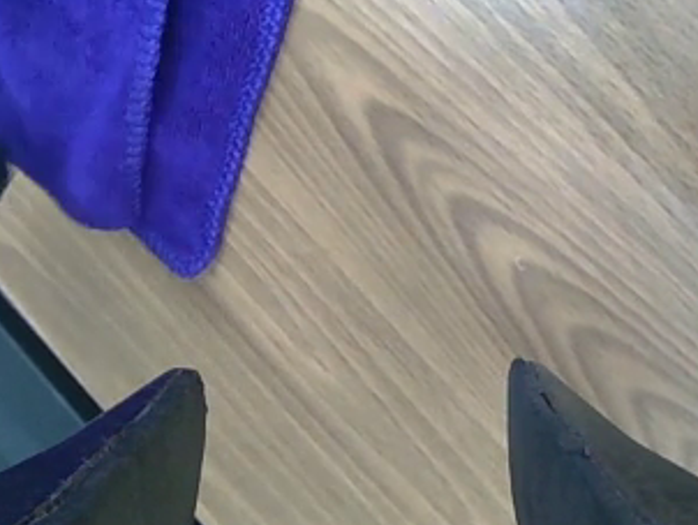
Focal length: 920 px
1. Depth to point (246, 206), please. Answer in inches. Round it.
Close to 10 inches.
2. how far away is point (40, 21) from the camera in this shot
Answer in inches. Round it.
About 10 inches.
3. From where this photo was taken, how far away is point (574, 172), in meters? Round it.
Roughly 0.19 meters.
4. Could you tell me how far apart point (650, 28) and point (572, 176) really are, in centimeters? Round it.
Approximately 4 centimeters.
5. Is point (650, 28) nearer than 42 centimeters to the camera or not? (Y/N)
Y
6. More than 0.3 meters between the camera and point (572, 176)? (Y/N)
N
